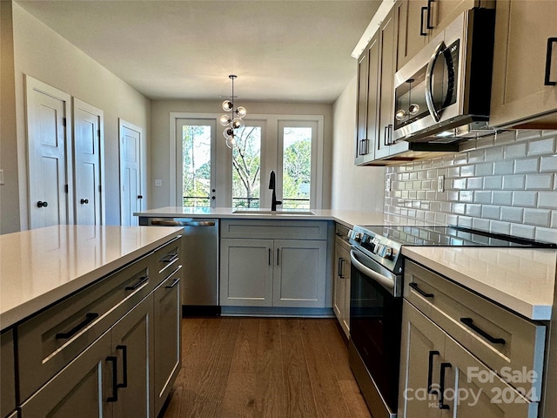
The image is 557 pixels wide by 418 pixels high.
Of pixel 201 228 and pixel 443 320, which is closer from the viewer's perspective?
pixel 443 320

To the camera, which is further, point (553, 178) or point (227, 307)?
point (227, 307)

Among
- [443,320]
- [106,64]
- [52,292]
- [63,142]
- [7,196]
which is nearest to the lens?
[52,292]

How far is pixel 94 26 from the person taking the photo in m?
3.10

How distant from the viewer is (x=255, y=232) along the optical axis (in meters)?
2.88

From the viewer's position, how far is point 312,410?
1723mm

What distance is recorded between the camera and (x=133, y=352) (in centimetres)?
120

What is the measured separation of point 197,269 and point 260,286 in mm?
554

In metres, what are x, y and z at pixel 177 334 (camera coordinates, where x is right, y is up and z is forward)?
(-0.52, -0.66, 1.77)

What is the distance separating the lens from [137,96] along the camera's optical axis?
5.25 m

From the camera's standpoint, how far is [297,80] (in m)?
4.51

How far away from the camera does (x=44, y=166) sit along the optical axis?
3.07 m

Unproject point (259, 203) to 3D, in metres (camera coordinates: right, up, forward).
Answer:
(-0.32, 0.10, 5.83)

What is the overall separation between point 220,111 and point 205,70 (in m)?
1.55

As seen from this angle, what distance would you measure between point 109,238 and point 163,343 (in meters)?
0.53

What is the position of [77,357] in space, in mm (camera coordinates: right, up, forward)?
(-502, -371, 850)

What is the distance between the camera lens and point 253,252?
2.88 metres

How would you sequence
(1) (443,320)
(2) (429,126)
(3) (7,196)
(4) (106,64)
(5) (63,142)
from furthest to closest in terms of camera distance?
(4) (106,64) > (5) (63,142) > (3) (7,196) > (2) (429,126) > (1) (443,320)

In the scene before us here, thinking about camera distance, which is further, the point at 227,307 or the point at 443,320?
the point at 227,307

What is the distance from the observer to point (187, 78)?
4523mm

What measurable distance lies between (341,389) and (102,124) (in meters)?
3.93

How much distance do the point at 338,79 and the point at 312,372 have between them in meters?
3.62

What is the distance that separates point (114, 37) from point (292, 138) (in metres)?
3.15
